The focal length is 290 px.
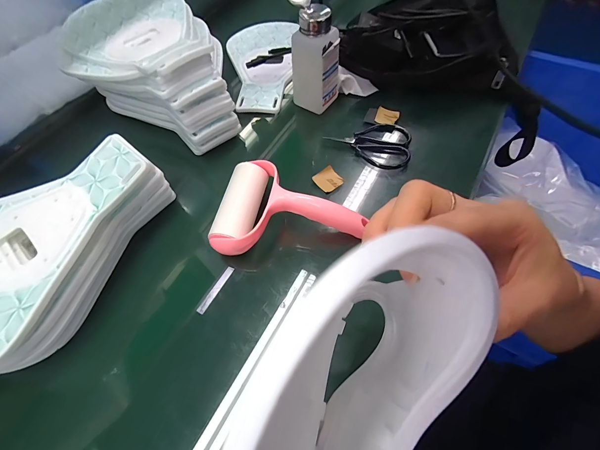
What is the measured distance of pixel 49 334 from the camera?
271 millimetres

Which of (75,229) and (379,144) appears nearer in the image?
(75,229)

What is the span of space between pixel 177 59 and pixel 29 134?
0.35 meters

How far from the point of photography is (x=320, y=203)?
12.45 inches

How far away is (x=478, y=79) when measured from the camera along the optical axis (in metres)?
0.43

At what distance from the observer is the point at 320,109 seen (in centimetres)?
44.4

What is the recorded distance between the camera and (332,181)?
1.263 ft

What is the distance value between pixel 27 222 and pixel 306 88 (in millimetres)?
369

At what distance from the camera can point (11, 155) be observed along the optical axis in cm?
47.3

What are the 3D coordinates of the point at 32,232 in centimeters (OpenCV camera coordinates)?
(-26.1, 0.7, 28.6)

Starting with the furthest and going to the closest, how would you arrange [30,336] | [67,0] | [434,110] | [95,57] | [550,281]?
[67,0]
[434,110]
[95,57]
[30,336]
[550,281]

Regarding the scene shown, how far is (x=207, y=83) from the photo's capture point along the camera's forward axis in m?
0.35

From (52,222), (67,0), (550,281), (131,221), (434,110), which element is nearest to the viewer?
(550,281)

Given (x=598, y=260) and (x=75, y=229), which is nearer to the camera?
(x=75, y=229)

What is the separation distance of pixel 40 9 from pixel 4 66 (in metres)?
0.15

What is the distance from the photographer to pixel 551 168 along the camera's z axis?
1.991 feet

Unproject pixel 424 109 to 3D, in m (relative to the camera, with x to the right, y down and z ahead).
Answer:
(0.202, -0.188, 0.473)

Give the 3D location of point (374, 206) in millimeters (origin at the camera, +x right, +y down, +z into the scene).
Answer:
(95, -24, 376)

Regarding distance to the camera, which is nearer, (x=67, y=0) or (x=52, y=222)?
(x=52, y=222)

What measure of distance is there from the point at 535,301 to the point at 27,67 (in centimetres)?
80.3

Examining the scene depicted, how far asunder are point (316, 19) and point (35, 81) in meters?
0.51

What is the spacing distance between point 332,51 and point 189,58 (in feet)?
0.61

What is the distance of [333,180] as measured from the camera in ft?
1.27
